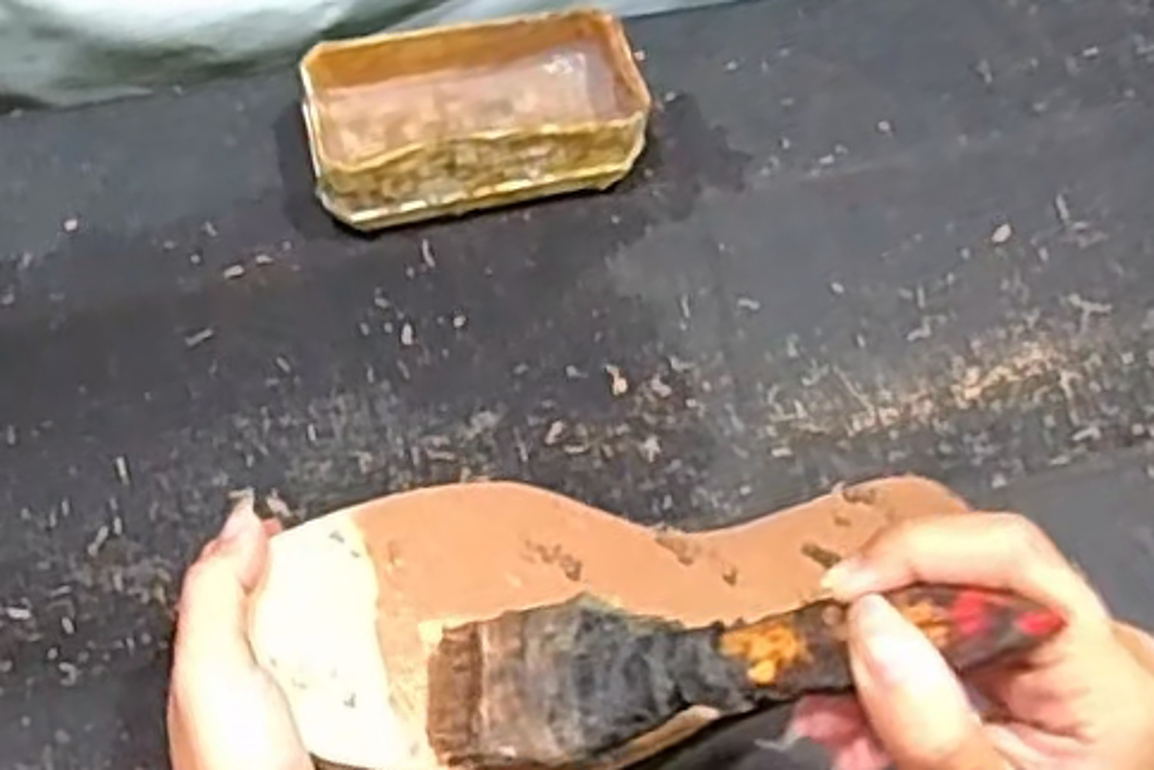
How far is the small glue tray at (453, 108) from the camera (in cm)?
51.6
